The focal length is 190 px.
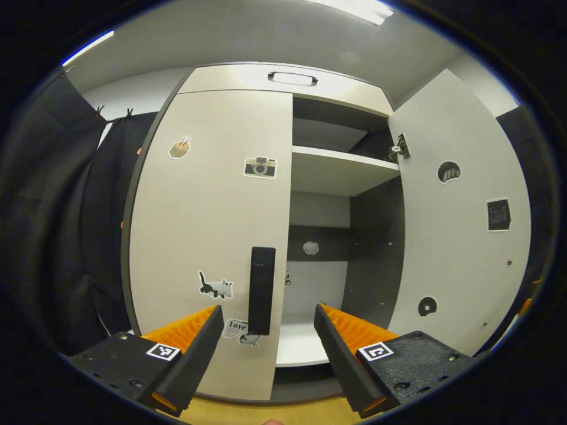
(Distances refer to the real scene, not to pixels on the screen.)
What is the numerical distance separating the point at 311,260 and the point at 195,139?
488 millimetres

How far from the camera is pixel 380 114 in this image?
34.8cm

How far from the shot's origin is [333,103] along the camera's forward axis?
340 millimetres

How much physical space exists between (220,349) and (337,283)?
43.8 centimetres

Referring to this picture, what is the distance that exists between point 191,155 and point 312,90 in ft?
0.98

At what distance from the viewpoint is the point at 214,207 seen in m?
0.27

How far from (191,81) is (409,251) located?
2.090 feet

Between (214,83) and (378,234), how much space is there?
0.56 meters

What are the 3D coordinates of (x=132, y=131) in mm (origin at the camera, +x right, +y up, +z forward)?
(-808, 512, 689)

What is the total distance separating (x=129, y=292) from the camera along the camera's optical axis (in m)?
0.22

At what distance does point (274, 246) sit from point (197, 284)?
0.14m

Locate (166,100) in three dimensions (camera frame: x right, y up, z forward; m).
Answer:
(-0.252, 0.287, 0.288)

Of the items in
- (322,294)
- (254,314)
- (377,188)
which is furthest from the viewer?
(322,294)

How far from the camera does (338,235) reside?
0.58m

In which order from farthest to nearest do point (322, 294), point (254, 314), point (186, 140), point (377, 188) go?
point (322, 294)
point (377, 188)
point (186, 140)
point (254, 314)

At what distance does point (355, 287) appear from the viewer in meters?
0.49

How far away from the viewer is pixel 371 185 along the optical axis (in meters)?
0.44

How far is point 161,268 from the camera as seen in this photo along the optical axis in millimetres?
237

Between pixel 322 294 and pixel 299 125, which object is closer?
pixel 299 125

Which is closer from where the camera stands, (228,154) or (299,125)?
(228,154)

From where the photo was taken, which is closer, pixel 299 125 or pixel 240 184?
pixel 240 184

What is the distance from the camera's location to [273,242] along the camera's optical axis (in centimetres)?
27.1

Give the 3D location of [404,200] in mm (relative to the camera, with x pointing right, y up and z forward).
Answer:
(243, 27, 322)
